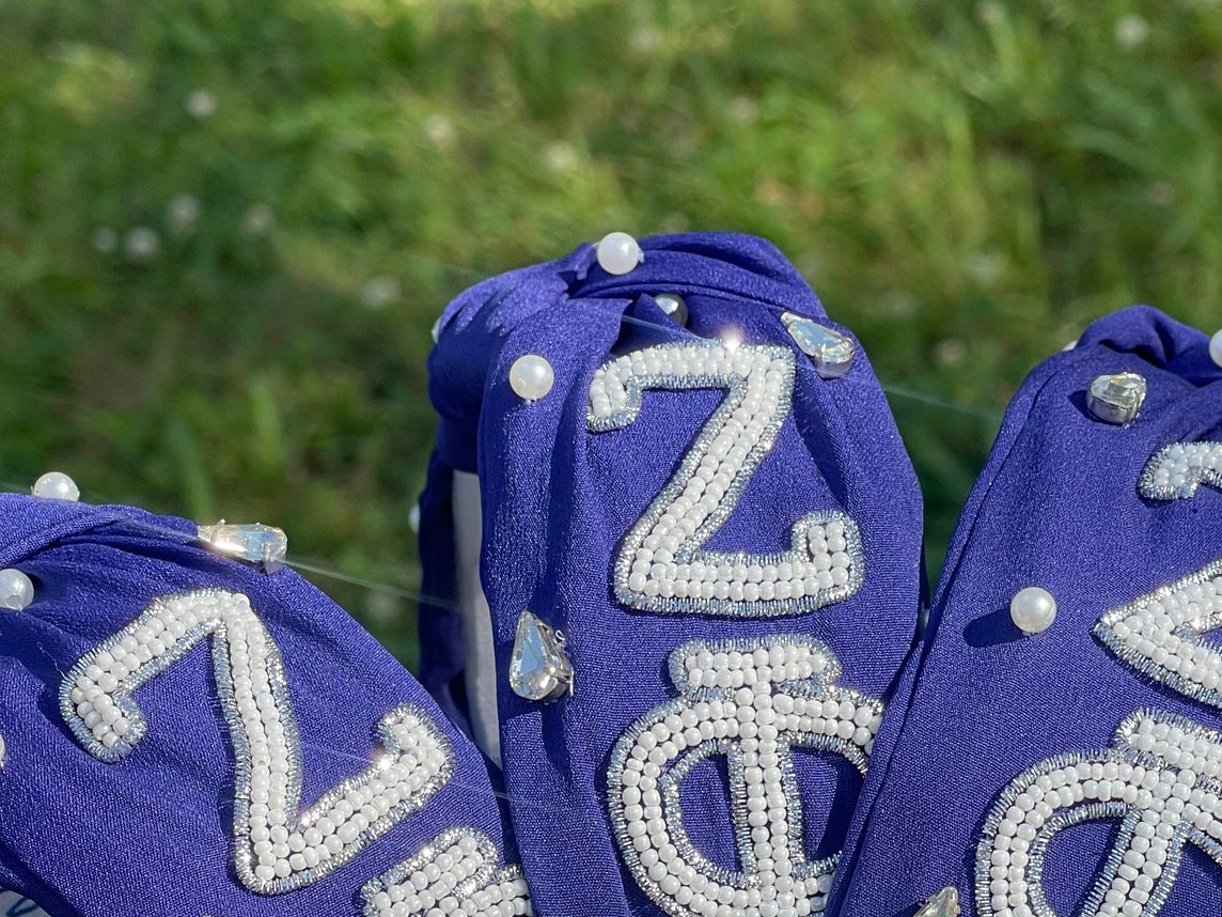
How much distance separates the camera from the white beaded letter located at (x=257, y=740)?
~14.0 in
Depth to the beaded headband located at (x=1075, y=874), please.
~14.0 in
How distant is the beaded headband located at (x=1075, y=874) from the white beaded letter located at (x=257, y=740)?
~4.2 in
How far away from the viewer does pixel (x=353, y=780) sit?
~14.1 in
Given 6 in, is pixel (x=662, y=601) nearer the camera than that? Write 1 for yes and 0 for no.
0
Distance between pixel (x=353, y=780) and pixel (x=662, y=601) please
~1.8 in
Give the depth of pixel (x=714, y=724) relative to the camera.
~14.1 in
